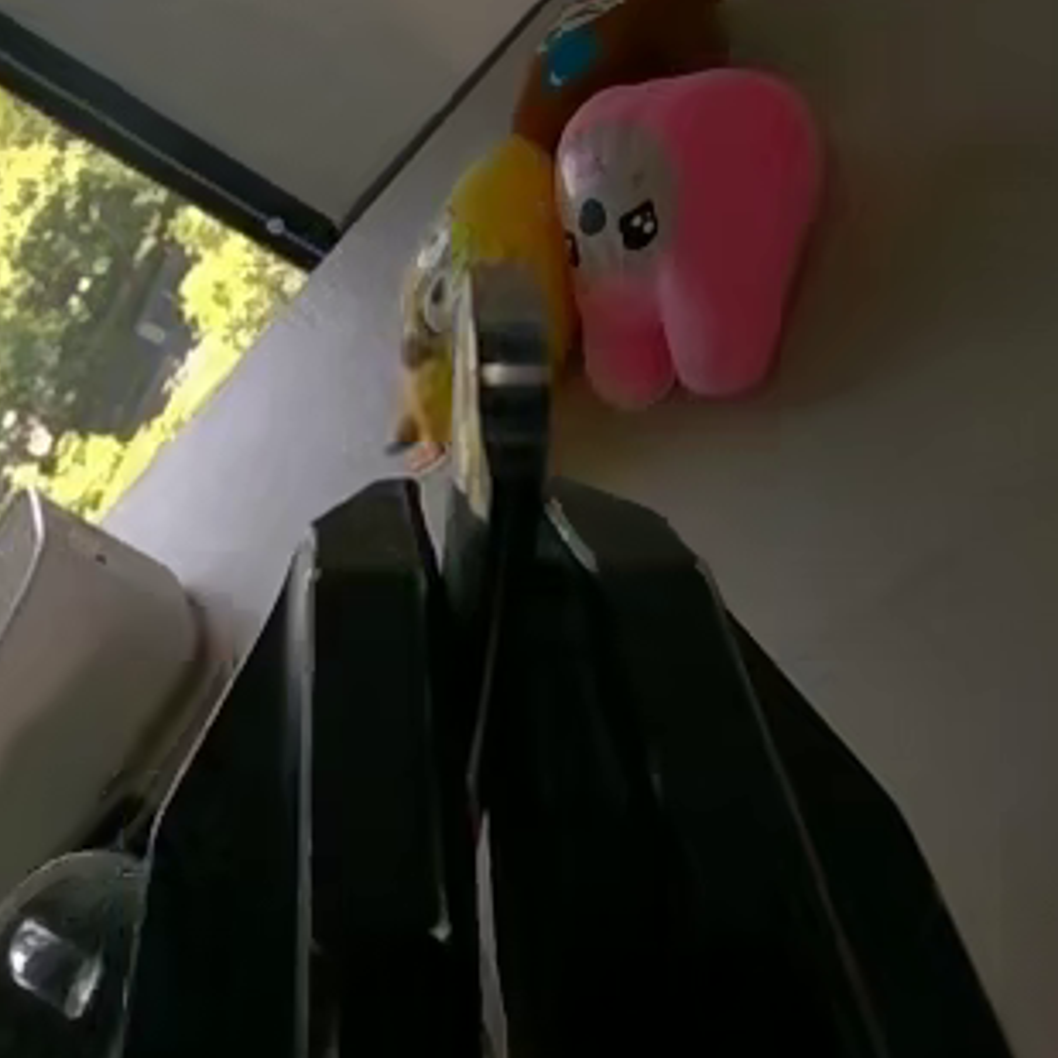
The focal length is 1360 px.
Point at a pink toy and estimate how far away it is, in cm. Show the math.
Location: (689, 172)
Opposite edges: (679, 81), (715, 394)
Size in the image = √((715 - 679)² + (394 - 81)²) = 315 px
True size ≈ 8.7 cm
Depth = focal length × true size / size in the image = 1360 × 8.7 / 315 = 37.6 cm
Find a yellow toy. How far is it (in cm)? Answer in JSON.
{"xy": [498, 217], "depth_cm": 42.6}
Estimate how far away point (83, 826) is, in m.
0.591
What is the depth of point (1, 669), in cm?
55.0
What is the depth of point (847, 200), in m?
0.377
